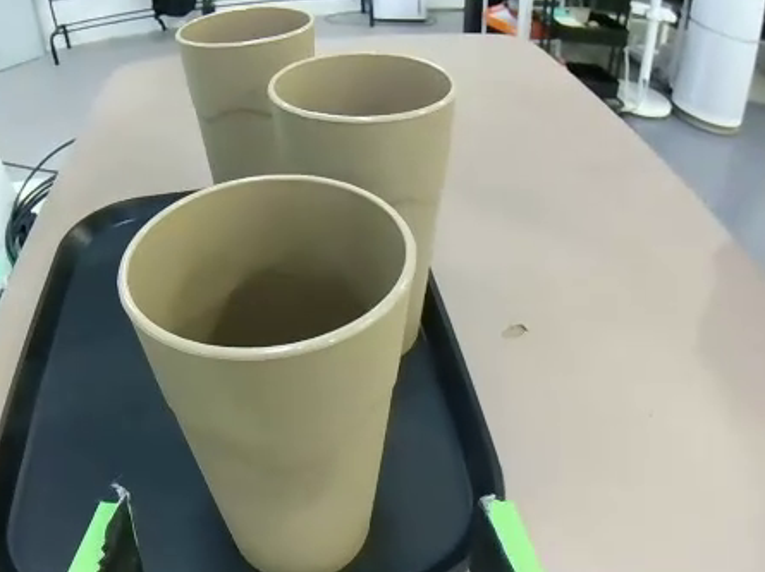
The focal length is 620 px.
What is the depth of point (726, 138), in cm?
235.8
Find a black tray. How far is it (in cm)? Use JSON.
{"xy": [86, 425], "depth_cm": 33.9}
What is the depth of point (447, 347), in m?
0.344
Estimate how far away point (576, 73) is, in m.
2.477
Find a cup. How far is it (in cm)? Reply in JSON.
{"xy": [265, 286], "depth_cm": 23.3}
